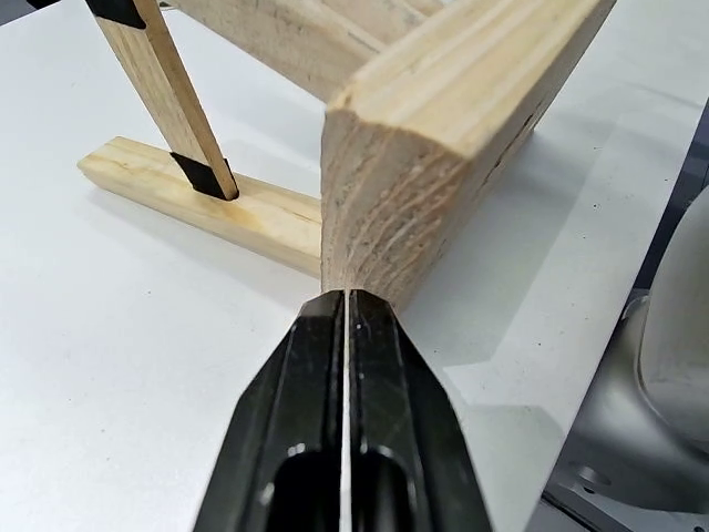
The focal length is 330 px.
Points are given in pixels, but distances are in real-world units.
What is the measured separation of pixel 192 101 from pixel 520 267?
194mm

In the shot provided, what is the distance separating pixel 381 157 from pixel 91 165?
0.771 ft

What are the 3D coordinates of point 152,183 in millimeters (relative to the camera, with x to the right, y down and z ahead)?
(-124, -61, 207)

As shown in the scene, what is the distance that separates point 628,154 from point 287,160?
0.252 m

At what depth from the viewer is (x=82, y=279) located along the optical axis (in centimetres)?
20.0

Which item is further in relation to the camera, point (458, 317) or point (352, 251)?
point (458, 317)

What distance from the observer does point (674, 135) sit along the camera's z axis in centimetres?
25.8

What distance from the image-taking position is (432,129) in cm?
6.2

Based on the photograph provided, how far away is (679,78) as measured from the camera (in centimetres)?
29.9

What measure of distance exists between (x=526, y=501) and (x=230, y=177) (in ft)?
0.705

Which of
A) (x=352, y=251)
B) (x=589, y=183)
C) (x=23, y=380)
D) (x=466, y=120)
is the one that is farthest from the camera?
(x=589, y=183)

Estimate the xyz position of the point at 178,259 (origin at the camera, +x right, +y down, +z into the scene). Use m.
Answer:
(-0.107, -0.014, 0.207)

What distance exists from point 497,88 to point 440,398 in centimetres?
6.3

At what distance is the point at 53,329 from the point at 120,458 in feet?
0.280

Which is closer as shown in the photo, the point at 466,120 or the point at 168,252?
the point at 466,120

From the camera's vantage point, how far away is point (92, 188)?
0.777 feet

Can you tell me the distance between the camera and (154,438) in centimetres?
15.7

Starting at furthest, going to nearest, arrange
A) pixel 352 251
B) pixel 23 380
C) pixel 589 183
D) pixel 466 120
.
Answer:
pixel 589 183 → pixel 23 380 → pixel 352 251 → pixel 466 120

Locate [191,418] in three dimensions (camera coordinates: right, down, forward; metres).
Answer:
(-0.078, 0.065, 0.161)

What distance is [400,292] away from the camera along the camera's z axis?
10.1 centimetres

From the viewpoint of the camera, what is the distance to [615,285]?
193 millimetres

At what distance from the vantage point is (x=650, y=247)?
0.694ft

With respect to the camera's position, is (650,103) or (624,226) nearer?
(624,226)
